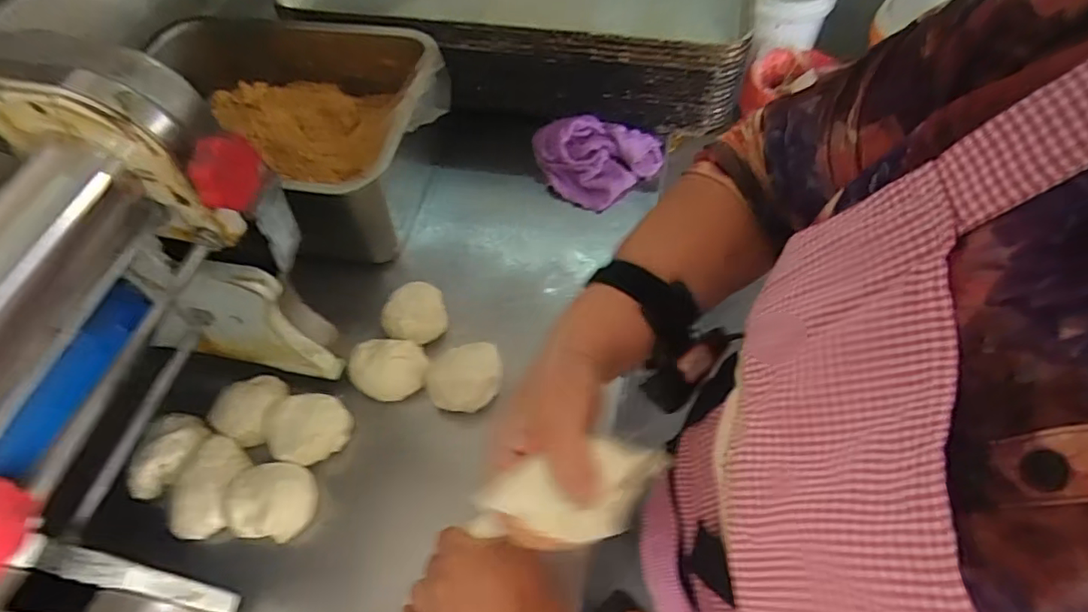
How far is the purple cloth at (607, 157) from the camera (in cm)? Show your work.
Edge pixels: (533, 154), (665, 154)
Physical size ≈ 16.9 cm
Size in the image = 665 - 533 = 132 px
Focal length ≈ 590 px
Depth = focal length * physical size / size in the image = 590 * 16.9 / 132 = 75.5 cm
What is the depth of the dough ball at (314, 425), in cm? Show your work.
Edge pixels: (263, 427), (353, 427)
Physical size ≈ 8.6 cm
Size in the image = 353 - 263 = 90 px
Depth = focal length * physical size / size in the image = 590 * 8.6 / 90 = 56.4 cm
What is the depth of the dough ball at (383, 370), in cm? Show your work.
Edge pixels: (347, 367), (428, 367)
Physical size ≈ 8.1 cm
Size in the image = 428 - 347 = 81 px
Depth = focal length * physical size / size in the image = 590 * 8.1 / 81 = 59.0 cm
